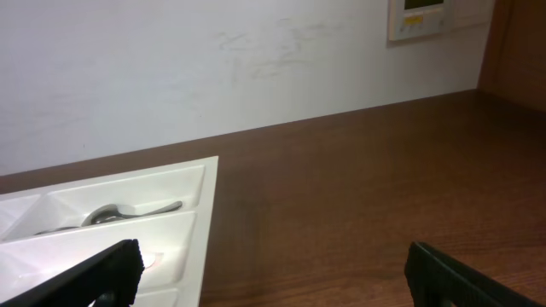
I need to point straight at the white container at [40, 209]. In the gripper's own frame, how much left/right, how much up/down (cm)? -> 33.1 centimeters left, 16.6 centimeters down
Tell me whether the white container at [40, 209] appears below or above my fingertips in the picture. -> above
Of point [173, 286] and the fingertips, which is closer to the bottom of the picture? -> point [173, 286]
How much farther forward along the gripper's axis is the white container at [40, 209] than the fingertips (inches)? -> 9.8 inches
